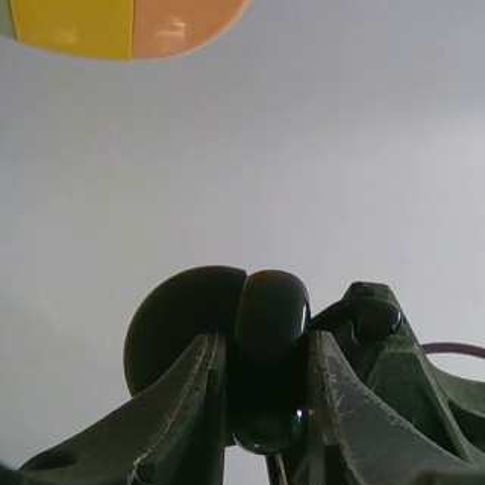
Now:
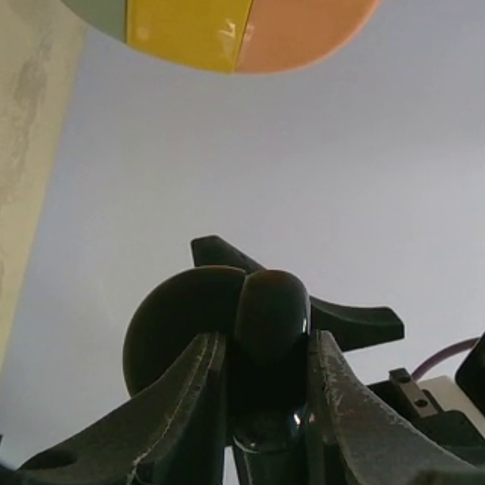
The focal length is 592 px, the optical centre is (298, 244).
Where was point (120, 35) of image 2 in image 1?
[9, 32]
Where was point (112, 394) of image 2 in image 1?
[66, 404]
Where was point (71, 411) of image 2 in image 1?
[26, 426]
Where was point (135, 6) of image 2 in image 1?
[18, 0]
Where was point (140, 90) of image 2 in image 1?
[58, 93]
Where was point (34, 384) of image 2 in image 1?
out of view
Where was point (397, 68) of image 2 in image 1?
[317, 47]
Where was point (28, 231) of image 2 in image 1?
out of view
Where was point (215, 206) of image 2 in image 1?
[149, 203]
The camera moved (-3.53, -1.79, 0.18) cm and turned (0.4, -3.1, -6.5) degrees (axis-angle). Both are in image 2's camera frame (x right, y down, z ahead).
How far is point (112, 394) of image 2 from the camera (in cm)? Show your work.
In image 1: (66, 404)
Lens distortion: small
Corrected for the turn = (66, 404) rotated by (-0.4, 3.1, 6.5) degrees = (85, 380)
Shift in x = 85 - 112 = -27 px
Pixels from centre = 85 - 298 = -213 px
Depth = (focal length * move right - pixels from centre * move ahead) / shift = (592 * (-3.53) - (-213) * 0.18) / (-27) = (-2089.76 - (-38.34)) / (-27) = -2051.42 / (-27) = 76.0 cm
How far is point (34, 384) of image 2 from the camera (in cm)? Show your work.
In image 1: out of view, so can't triangulate
Depth by eye ~ 72.9 cm
